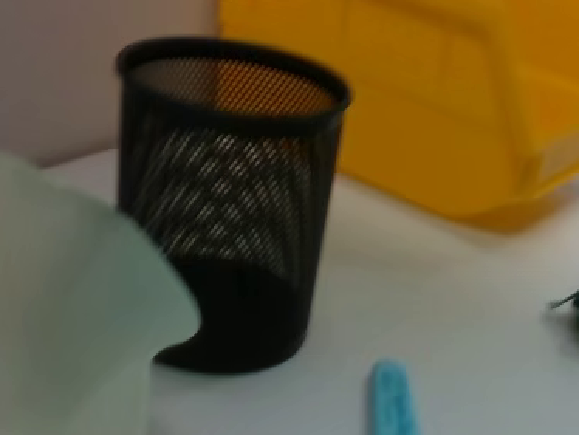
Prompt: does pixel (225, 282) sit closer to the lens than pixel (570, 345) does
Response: Yes.

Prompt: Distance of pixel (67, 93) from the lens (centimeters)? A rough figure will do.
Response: ~49 cm.

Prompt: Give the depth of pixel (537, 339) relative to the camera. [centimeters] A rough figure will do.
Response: ~41 cm.

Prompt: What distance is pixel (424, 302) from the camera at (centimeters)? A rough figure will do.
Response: ~42 cm.

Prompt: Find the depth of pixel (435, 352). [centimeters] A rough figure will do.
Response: ~39 cm.

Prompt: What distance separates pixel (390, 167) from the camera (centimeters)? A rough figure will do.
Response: ~51 cm.

